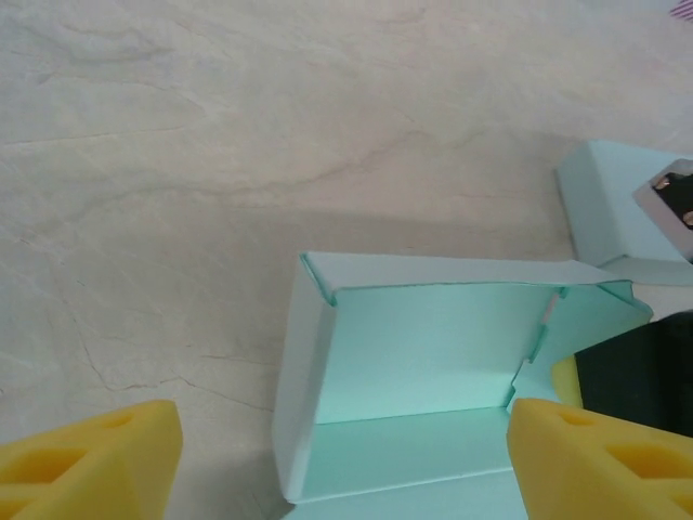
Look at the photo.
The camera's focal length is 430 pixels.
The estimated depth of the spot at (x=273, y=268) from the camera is 269 mm.
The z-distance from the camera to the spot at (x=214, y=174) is 281 mm.
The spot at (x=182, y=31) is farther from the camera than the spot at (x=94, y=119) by 44 mm.
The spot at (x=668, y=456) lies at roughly 68 mm from the camera.
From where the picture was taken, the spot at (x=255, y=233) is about 274 mm away.
